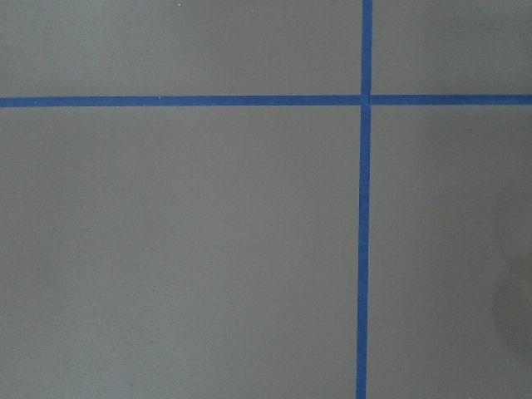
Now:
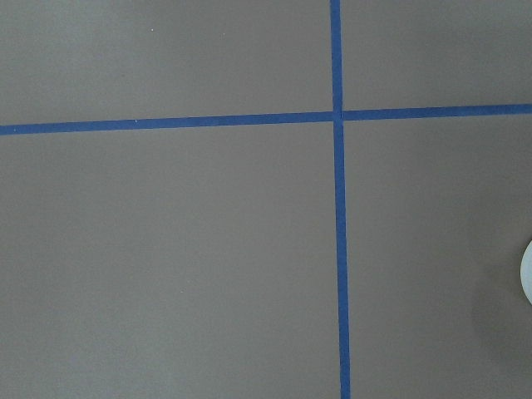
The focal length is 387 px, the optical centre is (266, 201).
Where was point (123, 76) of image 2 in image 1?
[148, 52]
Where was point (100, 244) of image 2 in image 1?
[118, 222]
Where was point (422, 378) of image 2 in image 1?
[440, 370]
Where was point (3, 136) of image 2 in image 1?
[23, 108]
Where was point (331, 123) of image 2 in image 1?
[358, 107]
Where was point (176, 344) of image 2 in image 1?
[191, 326]
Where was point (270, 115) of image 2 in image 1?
[296, 97]
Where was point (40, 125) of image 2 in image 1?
[61, 97]
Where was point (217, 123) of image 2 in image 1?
[242, 103]
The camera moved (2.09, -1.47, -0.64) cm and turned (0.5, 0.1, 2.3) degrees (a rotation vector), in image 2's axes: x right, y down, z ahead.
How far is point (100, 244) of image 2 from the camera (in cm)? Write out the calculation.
Match in image 1: (118, 222)
Lens distortion: small
With the camera's turn undone = (118, 222) rotated by (-0.5, -0.1, -2.3) degrees = (118, 231)
Disparity in x = 118 - 100 = 18 px
Pixels from centre = 118 - 266 = -148 px
Depth = (focal length × move right - pixels from centre × move ahead) / disparity = (387 × 2.09 - (-148) × (-0.64)) / 18 = (808.83 - 94.72) / 18 = 714.11 / 18 = 39.7 cm
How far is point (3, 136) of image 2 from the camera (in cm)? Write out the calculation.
Match in image 1: (23, 108)
Lens distortion: small
With the camera's turn undone = (23, 108) rotated by (-0.5, -0.1, -2.3) degrees = (19, 121)
Disparity in x = 19 - 3 = 16 px
Pixels from centre = 19 - 266 = -247 px
Depth = (focal length × move right - pixels from centre × move ahead) / disparity = (387 × 2.09 - (-247) × (-0.64)) / 16 = (808.83 - 158.08) / 16 = 650.75 / 16 = 40.7 cm
